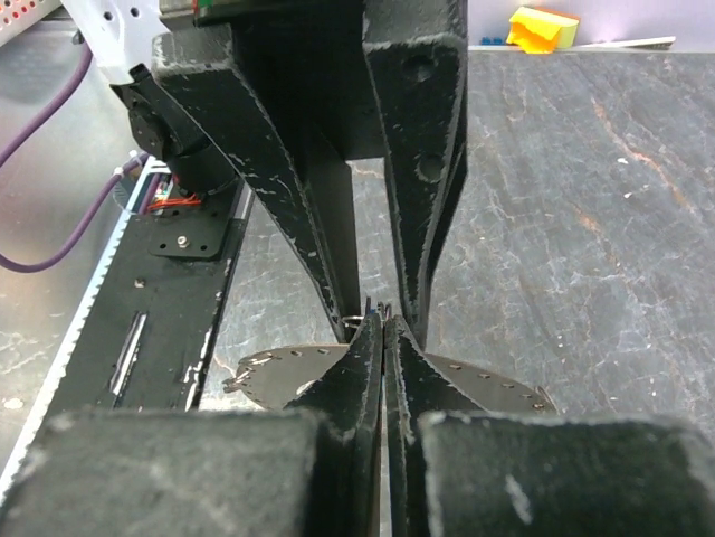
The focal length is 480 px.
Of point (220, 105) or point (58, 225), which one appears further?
point (58, 225)

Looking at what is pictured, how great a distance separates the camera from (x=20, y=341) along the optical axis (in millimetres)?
436

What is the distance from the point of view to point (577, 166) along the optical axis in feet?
1.60

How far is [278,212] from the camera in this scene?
0.15m

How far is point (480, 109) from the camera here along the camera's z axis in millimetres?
545

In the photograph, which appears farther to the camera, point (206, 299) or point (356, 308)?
point (206, 299)

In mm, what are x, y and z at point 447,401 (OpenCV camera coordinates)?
(16, 23, 82)

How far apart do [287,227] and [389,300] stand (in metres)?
0.28

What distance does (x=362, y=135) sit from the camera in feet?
0.57

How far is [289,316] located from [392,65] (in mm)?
340

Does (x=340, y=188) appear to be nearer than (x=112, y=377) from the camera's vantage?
Yes

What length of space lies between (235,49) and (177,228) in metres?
0.40

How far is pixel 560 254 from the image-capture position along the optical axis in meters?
0.43

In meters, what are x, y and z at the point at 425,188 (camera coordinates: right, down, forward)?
(0.019, -0.023, 0.136)

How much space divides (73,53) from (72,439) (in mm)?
786

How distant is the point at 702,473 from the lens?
0.03m

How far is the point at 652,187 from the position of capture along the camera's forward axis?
1.522 ft

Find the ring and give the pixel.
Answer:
(276, 375)
